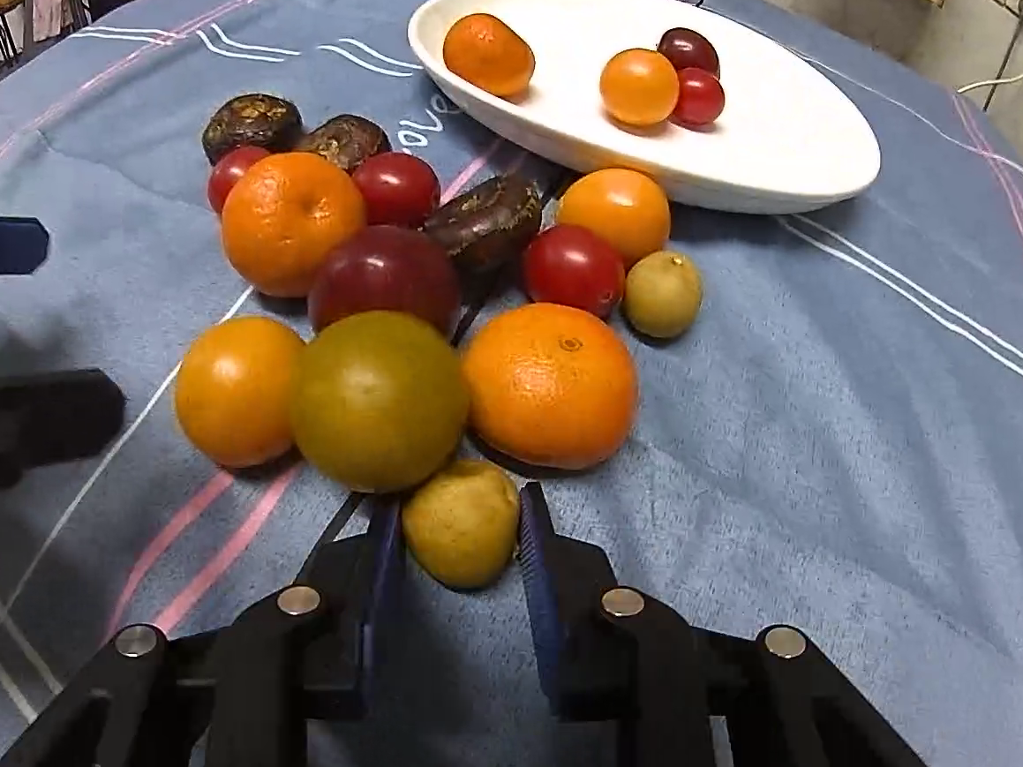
**Question:** Would the part of the white plate at pixel x=790, y=145 survive a crop that discards the left half of the image?
**Answer:** Yes.

**Question:** For a person facing the camera, which one is on their left, the tangerine at pixel x=294, y=205 or the green-yellow fruit at pixel x=461, y=519?
**Answer:** The green-yellow fruit.

**Question:** Would sliding the green-yellow fruit at pixel x=461, y=519 rightward in the image start closing the horizontal gap to the tangerine at pixel x=294, y=205?
**Answer:** No.

**Question:** Which side of the photo is the white plate at pixel x=790, y=145 on, right or left?
**Answer:** Right.

**Question:** If y counts upward from the bottom of the image, does min(y of the green-yellow fruit at pixel x=461, y=519, y of the tangerine at pixel x=294, y=205) equal the y of the green-yellow fruit at pixel x=461, y=519?
**Answer:** Yes.

